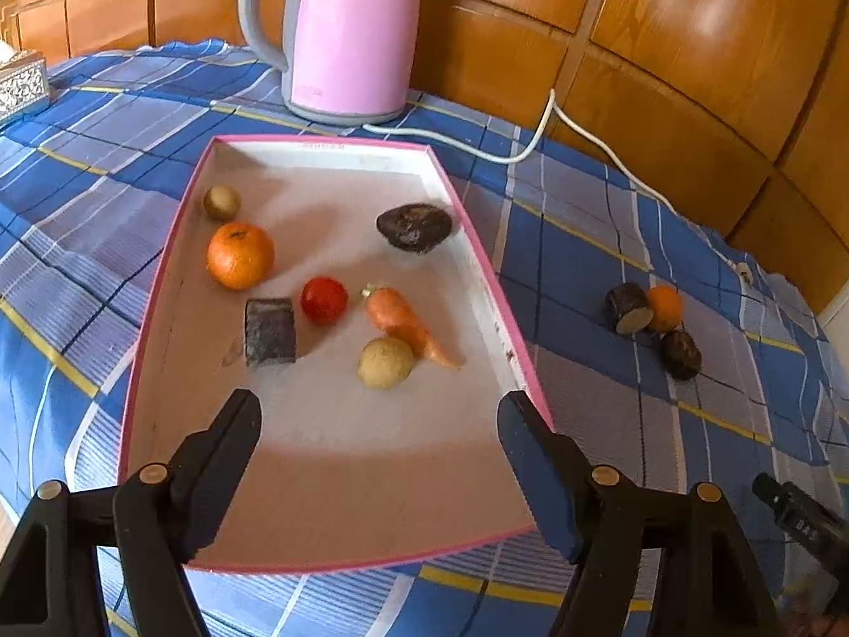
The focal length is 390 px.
### If the robot picked up the tray at (171,253), would it need to carry it left or right to reach the kettle?
Right.

### Looking at the gripper camera image, is the round fruit at (385,363) wider than 4.1 centimeters?
No.

### To bring the round fruit at (385,363) to the tray at (171,253), is the motion to the right or to the left in the image?
Left.

### In this wrist-camera image, is the orange at (239,254) farther from the camera than the kettle or closer to it?
Closer.

### Direction check: does moving the tray at (171,253) to the carrot mean going left or right in the image?
Right.

### The orange at (239,254) is the destination. Which way should the carrot be pushed: left or right?
Left.

### Relative to the camera, is the round fruit at (385,363) closer or farther than the kettle?
Closer.

